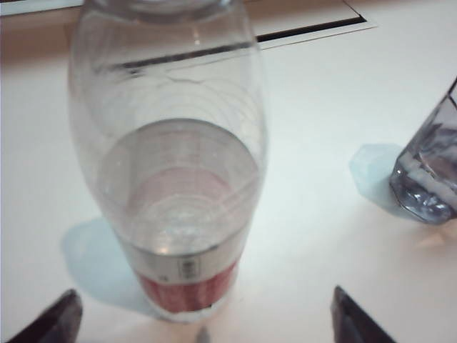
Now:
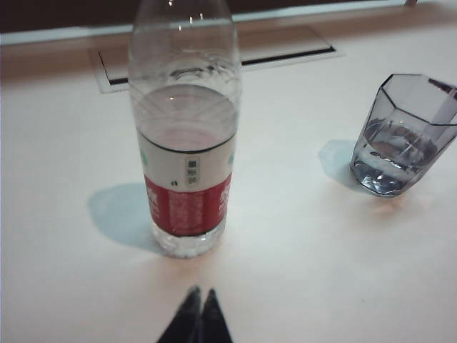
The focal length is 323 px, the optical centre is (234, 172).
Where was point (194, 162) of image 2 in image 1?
[191, 262]
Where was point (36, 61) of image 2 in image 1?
[2, 43]
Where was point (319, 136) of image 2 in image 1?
[349, 140]
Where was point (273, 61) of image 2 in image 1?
[290, 36]
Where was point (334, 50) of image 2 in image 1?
[364, 20]
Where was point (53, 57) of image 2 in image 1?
[22, 37]
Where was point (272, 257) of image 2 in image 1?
[295, 317]
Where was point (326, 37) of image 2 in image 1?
[353, 3]
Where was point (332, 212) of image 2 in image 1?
[368, 248]
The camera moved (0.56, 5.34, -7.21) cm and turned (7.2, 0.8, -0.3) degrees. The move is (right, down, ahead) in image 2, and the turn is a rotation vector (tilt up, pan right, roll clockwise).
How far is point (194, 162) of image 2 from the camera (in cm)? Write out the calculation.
In image 1: (191, 262)
Lens distortion: small
Without the rotation = (191, 262) rotated by (-7.2, -0.8, 0.3) degrees = (184, 308)
Disparity in y = 308 − 162 = 146 px
Pixels from centre = 308 − 172 = 136 px
Depth = (focal length × move down − pixels from centre × move ahead) ÷ disparity = (323 × 5.34 − 136 × (-7.21)) ÷ 146 = (1724.82 − (-980.56)) ÷ 146 = 2705.38 ÷ 146 = 18.5 cm
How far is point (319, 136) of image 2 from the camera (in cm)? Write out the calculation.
In image 1: (349, 140)
Lens distortion: small
Without the rotation = (349, 140) rotated by (-7.2, -0.8, 0.3) degrees = (344, 181)
Disparity in y = 181 − 136 = 45 px
Pixels from centre = 181 − 172 = 9 px
Depth = (focal length × move down − pixels from centre × move ahead) ÷ disparity = (323 × 5.34 − 9 × (-7.21)) ÷ 45 = (1724.82 − (-64.89)) ÷ 45 = 1789.71 ÷ 45 = 39.8 cm
